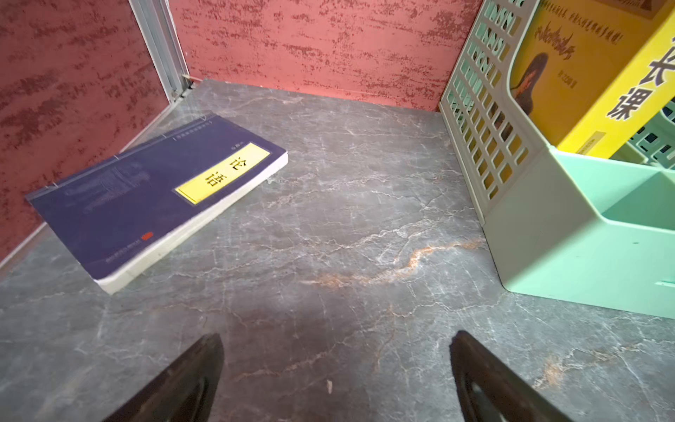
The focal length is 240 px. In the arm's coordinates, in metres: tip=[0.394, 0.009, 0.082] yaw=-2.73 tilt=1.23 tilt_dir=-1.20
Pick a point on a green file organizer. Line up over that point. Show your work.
Green file organizer: at (569, 234)
Where the gripper would land: (323, 380)
Error right in the image ≈ 0.148 m
Error up in the image ≈ 0.062 m
Image right, in the arm's axes = (cos(yaw), sin(yaw)) = (cos(-2.73), sin(-2.73)) = (-0.916, -0.400)
Image up, in the arm's axes = (-sin(yaw), cos(yaw)) = (0.400, -0.916)
Move = error right × image right + error up × image up = 0.148 × (-0.916, -0.400) + 0.062 × (0.400, -0.916) = (-0.111, -0.116) m
Goal = tip + move = (0.394, 0.009) + (-0.111, -0.116) = (0.283, -0.107) m
Length of the move = √((-0.111)² + (-0.116)²) = 0.161 m
Lined up before the move (within 0.02 m)? 0.161 ≥ 0.02, so no
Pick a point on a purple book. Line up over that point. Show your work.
Purple book: at (146, 204)
Where the gripper would land: (323, 380)
Error right in the image ≈ -0.155 m
Error up in the image ≈ 0.112 m
Image right, in the arm's axes = (cos(yaw), sin(yaw)) = (cos(-2.73), sin(-2.73)) = (-0.916, -0.400)
Image up, in the arm's axes = (-sin(yaw), cos(yaw)) = (0.400, -0.916)
Move = error right × image right + error up × image up = -0.155 × (-0.916, -0.400) + 0.112 × (0.400, -0.916) = (0.187, -0.041) m
Goal = tip + move = (0.394, 0.009) + (0.187, -0.041) = (0.581, -0.032) m
Length of the move = √(0.187² + (-0.041)²) = 0.191 m
Lined up before the move (within 0.02 m)? 0.191 ≥ 0.02, so no
